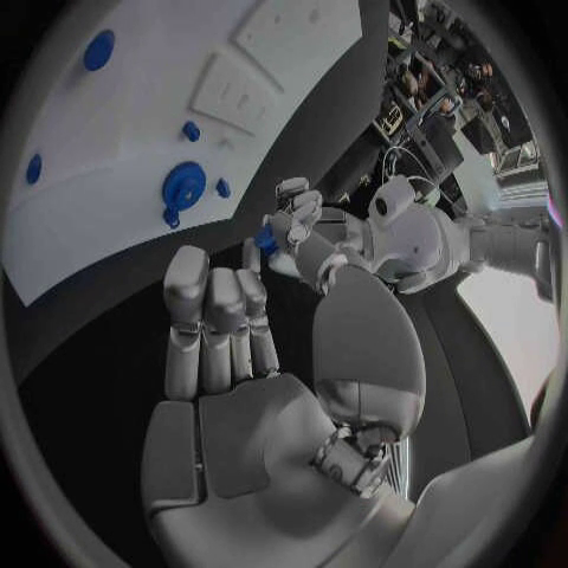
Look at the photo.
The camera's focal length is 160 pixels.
If you measured from the camera, would the spot at x=156, y=214 or the spot at x=152, y=175 be closer?
The spot at x=152, y=175

Tell me how far it is between the spot at x=259, y=115 and the spot at x=350, y=175. Roughly is fine.
About 55 inches

Range to the spot at x=350, y=175? Roughly is fine.
About 49 inches

